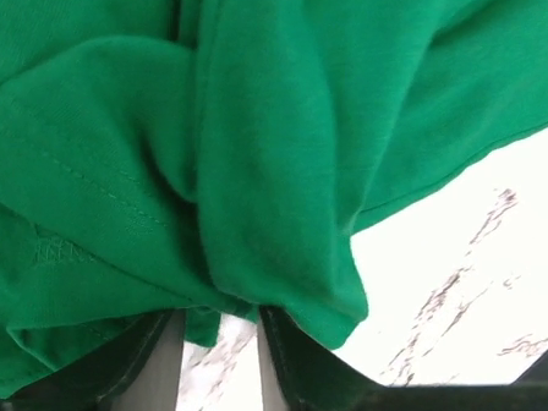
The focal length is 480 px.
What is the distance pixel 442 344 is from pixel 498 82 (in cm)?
12.7

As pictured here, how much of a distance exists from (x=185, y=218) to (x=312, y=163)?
1.53 inches

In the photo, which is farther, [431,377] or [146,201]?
[431,377]

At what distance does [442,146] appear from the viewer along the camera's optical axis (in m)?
0.161

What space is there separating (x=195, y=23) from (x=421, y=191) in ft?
0.313

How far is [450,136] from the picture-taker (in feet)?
0.526

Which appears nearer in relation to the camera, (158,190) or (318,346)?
(318,346)

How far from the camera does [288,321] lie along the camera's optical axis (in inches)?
4.49

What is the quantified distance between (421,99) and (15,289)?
0.130 metres

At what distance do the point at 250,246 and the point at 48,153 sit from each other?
0.187ft

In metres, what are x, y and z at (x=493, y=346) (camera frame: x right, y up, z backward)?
(0.112, -0.072, -0.247)

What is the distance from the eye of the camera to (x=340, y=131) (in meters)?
0.132

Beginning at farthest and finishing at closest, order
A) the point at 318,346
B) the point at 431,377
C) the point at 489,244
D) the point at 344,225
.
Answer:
the point at 431,377, the point at 489,244, the point at 344,225, the point at 318,346

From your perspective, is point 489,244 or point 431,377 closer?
point 489,244

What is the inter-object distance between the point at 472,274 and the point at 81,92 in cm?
17.8

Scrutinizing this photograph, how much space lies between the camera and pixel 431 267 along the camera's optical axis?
8.04 inches

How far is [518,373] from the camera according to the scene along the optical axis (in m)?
0.266

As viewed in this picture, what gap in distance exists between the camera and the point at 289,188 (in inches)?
4.90

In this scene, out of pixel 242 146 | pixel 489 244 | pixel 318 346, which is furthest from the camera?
pixel 489 244

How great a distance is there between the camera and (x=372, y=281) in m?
0.195

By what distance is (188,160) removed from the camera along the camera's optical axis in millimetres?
127

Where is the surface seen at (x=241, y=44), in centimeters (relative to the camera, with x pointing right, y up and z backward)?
(-0.8, 3.8, -11.8)

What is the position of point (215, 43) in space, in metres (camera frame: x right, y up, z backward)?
(-0.014, 0.039, -0.118)
